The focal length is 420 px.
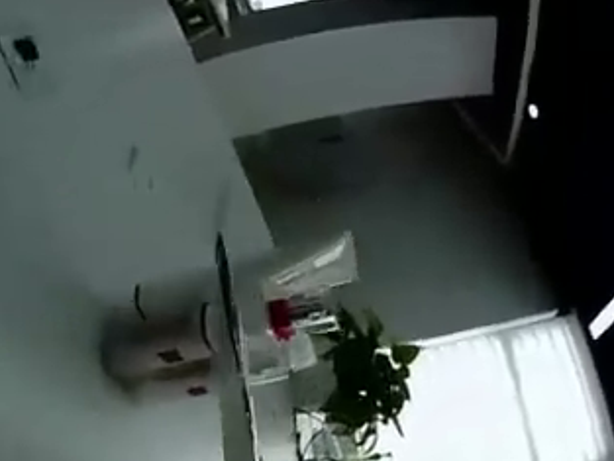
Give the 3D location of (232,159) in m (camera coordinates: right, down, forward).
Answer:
(-0.184, -0.184, 1.040)

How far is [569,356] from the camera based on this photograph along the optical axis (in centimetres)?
242.1

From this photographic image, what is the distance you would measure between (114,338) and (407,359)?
104.4cm

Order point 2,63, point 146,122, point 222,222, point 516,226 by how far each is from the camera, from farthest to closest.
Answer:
point 516,226
point 222,222
point 146,122
point 2,63

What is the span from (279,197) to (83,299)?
10.199 ft

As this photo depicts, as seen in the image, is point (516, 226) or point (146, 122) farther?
point (516, 226)

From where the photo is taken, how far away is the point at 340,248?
268mm

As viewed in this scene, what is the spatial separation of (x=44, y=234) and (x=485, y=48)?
3.10 meters

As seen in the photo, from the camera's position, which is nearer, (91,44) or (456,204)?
(91,44)

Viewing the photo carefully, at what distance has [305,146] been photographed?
3642 mm

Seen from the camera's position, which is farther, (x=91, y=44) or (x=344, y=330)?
(x=344, y=330)

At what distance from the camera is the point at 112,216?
1.113 ft

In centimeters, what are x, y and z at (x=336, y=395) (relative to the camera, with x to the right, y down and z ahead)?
(8.5, 43.1, 103.5)

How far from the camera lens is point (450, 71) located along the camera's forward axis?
2749mm

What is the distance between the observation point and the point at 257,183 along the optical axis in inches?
136.36

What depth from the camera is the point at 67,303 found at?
9.46 inches

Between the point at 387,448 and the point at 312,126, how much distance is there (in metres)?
2.77

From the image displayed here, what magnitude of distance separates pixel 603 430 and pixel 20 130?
125.85 inches

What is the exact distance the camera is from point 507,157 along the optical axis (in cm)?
320.4

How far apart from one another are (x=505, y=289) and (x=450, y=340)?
59.8cm

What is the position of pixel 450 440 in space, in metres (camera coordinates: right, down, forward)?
(0.928, 1.233, 2.219)

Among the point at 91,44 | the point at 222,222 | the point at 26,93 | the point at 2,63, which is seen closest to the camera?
the point at 2,63

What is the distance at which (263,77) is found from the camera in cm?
260.7
